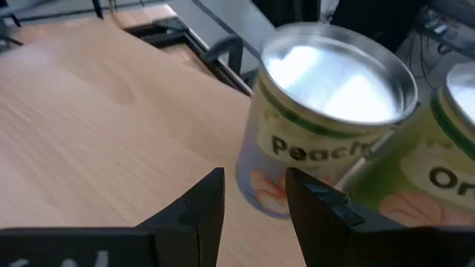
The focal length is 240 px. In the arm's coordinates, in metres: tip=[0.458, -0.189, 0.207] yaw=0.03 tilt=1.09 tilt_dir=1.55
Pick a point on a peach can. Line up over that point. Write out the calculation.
Peach can: pixel (326, 126)
Going straight down, the gripper lands at: (243, 226)
Offset right in the picture ~ 0.021 m
Offset up in the picture ~ 0.004 m
Picture right, in the arm's axes = (cos(yaw), sin(yaw)) = (cos(0.03), sin(0.03)) = (1.000, 0.030)
Picture up, in the arm's axes = (-sin(yaw), cos(yaw)) = (-0.030, 1.000)
Move = offset right * picture right + offset up * picture up = 0.021 * (1.000, 0.030) + 0.004 * (-0.030, 1.000) = (0.021, 0.005) m
New position = tip + move = (0.458, -0.189) + (0.021, 0.005) = (0.479, -0.184) m
Length of the move = sqrt(0.021**2 + 0.005**2) = 0.022 m
Lined up to begin with (within 0.02 m)? 0.022 >= 0.02, so no
